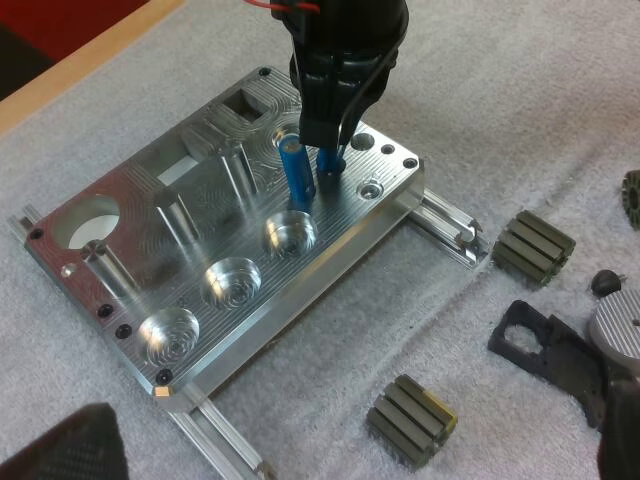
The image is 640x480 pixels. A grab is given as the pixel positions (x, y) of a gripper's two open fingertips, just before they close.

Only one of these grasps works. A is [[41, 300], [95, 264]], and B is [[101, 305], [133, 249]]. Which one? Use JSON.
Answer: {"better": "B", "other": "finger_hits_object"}

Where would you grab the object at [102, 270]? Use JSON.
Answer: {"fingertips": [[88, 293], [139, 257]]}

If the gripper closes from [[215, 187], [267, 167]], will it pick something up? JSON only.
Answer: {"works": true}

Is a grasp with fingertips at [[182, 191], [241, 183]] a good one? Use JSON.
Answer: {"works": false, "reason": "finger_hits_object"}

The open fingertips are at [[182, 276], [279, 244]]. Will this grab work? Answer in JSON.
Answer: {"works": false, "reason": "misses"}

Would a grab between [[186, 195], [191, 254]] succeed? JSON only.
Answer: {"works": true}

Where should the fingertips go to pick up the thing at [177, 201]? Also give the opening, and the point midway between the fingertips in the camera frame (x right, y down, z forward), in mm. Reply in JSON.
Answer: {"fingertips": [[155, 239], [207, 211]], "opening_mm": 38, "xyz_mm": [-100, -18, 405]}

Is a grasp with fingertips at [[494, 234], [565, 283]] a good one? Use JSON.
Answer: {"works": true}

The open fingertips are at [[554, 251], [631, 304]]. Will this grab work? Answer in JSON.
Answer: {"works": false, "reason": "finger_hits_object"}

